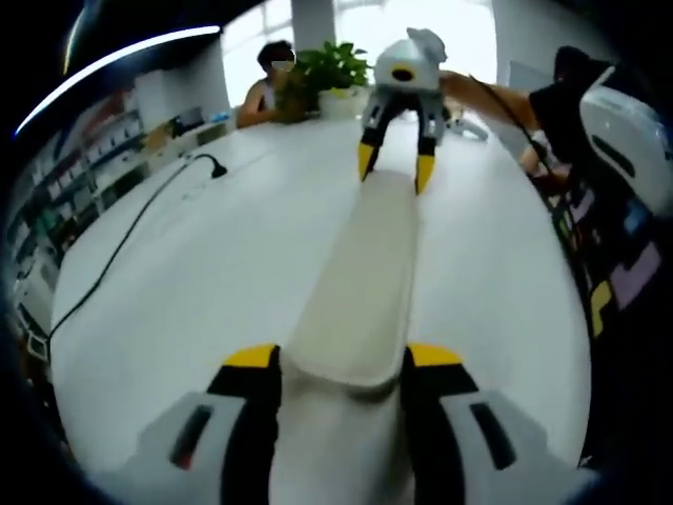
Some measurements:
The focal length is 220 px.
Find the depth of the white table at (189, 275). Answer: 0.182 metres
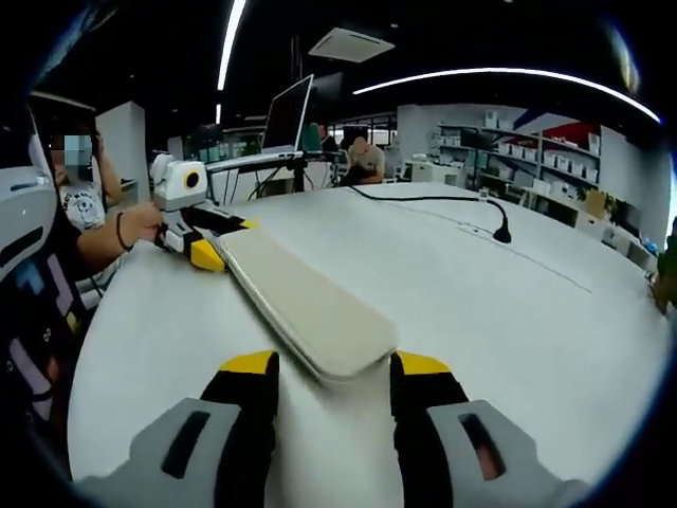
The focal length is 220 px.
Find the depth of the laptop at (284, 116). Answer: 0.620 metres
